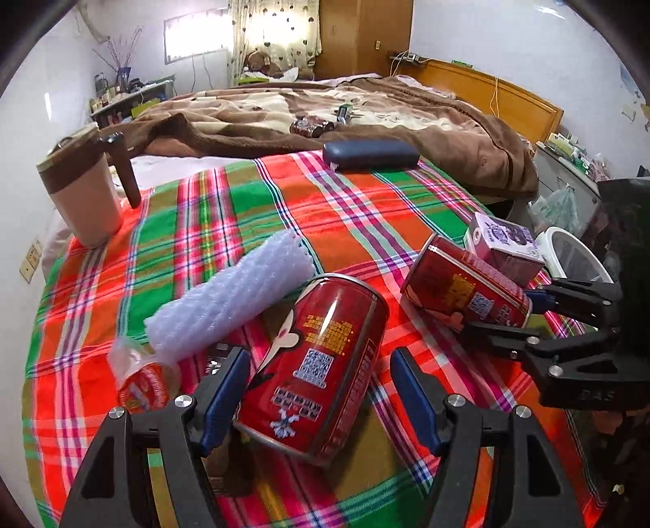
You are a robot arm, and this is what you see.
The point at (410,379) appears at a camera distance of 9cm.
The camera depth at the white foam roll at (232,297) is 13cm.
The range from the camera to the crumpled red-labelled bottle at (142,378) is 11cm.
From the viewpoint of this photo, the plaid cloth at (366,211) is 24cm away.
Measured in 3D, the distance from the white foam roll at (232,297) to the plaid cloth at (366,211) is 16cm.
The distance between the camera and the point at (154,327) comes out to 11cm.
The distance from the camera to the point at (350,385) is 10cm.
